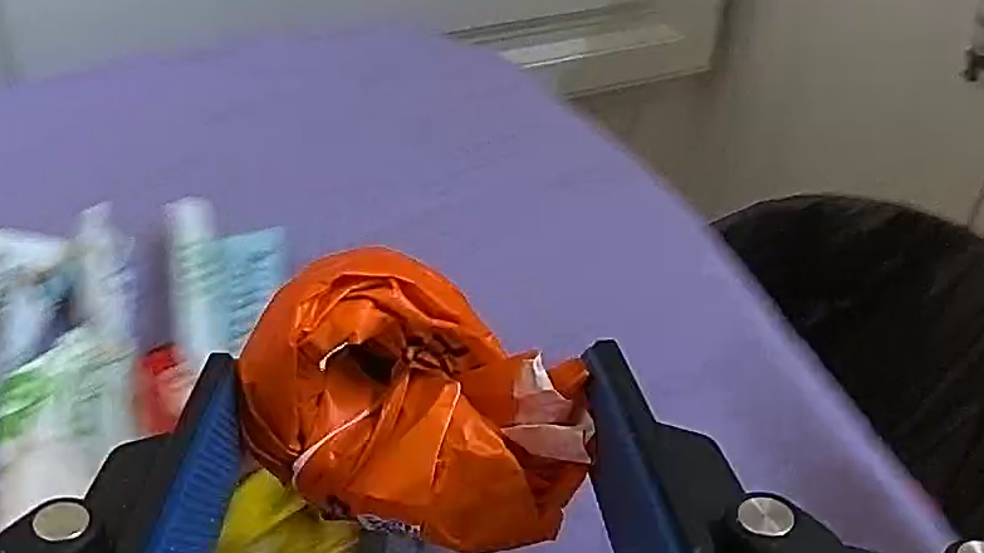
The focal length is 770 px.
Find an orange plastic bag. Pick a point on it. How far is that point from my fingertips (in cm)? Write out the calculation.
Where the fingertips would meet: pixel (409, 380), depth: about 13.1 cm
Orange plastic bag: pixel (388, 402), depth: about 10.5 cm
Ahead = object depth - fingertip depth = 10.5 - 13.1 = -2.6 cm
Right of the fingertips: about -0.3 cm
Down from the fingertips: about -0.4 cm
Straight-line distance = sqrt(ahead^2 + right^2 + down^2) = sqrt((-2.6)^2 + (-0.3)^2 + (-0.4)^2) = 2.6 cm
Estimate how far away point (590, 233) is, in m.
0.275
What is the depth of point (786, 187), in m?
0.766
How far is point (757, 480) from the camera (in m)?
0.183
